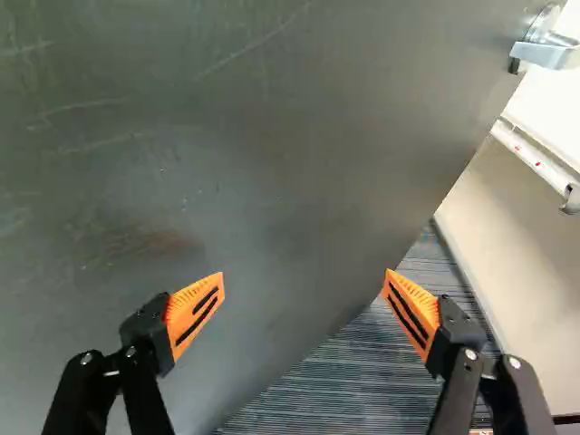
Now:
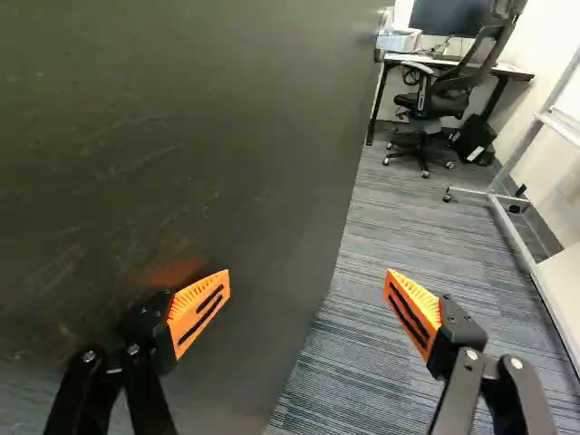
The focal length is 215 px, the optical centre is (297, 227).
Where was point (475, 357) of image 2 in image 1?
on the gripper
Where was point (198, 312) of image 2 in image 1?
on the gripper
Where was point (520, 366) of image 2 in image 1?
on the gripper
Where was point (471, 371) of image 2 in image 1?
on the gripper
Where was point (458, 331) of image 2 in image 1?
on the gripper
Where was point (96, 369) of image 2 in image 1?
on the gripper
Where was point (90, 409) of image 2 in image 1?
on the gripper
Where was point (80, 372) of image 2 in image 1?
on the gripper
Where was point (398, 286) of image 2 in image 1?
on the gripper
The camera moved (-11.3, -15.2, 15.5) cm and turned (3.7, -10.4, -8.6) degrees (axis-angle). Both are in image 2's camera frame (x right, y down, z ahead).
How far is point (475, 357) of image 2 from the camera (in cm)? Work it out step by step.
In image 1: it moves with the camera, so can't triangulate
Depth ≈ 9.9 cm
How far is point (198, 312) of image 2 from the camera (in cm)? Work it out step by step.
In image 1: it moves with the camera, so can't triangulate
Depth ≈ 15.3 cm
